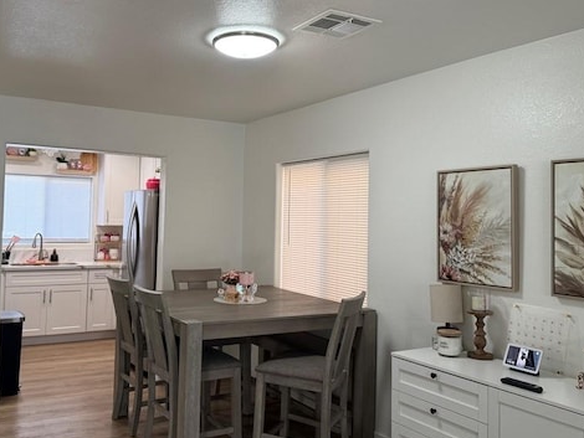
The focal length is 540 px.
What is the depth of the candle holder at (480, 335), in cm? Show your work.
Edge pixels: (480, 309), (480, 360)
True span ≈ 27.0 cm
Span in the image = 360 − 309 = 51 px
Distance from the camera = focal length × true span ÷ span in the image = 540 × 27.0 ÷ 51 = 285.9 cm
